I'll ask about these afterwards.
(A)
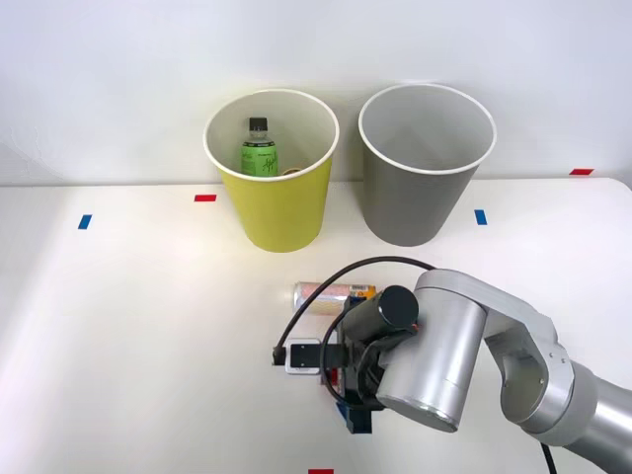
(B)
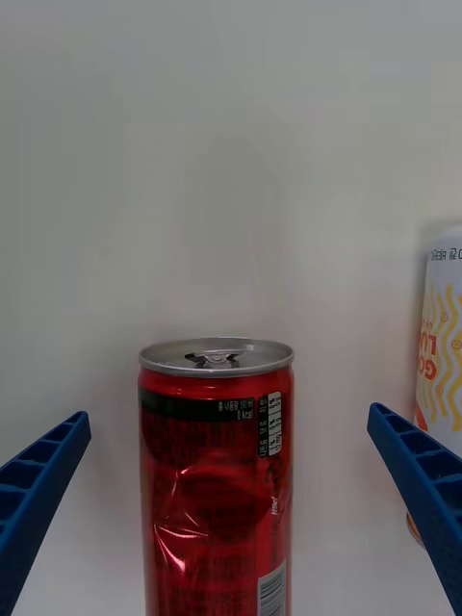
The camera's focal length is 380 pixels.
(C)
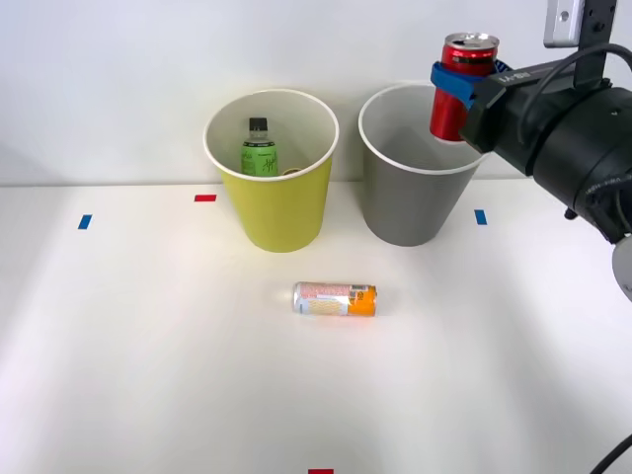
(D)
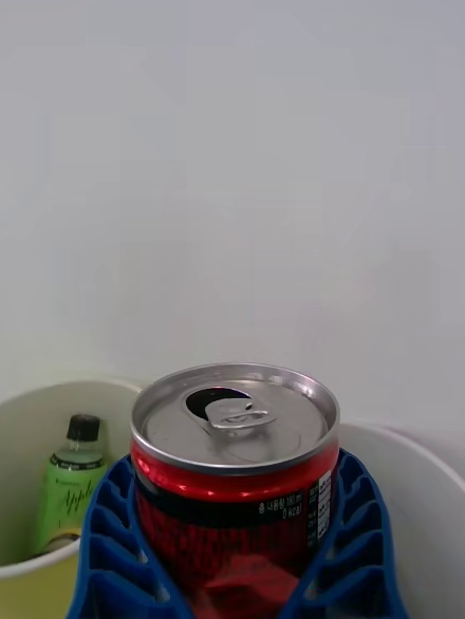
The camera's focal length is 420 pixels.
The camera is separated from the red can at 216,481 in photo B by 10.7 centimeters.
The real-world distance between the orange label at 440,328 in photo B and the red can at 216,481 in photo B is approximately 10.5 centimeters.
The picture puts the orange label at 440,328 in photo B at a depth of 14.8 centimeters.
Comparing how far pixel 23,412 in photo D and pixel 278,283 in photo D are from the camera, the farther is pixel 23,412 in photo D.
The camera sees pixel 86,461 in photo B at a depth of 15.1 centimeters.
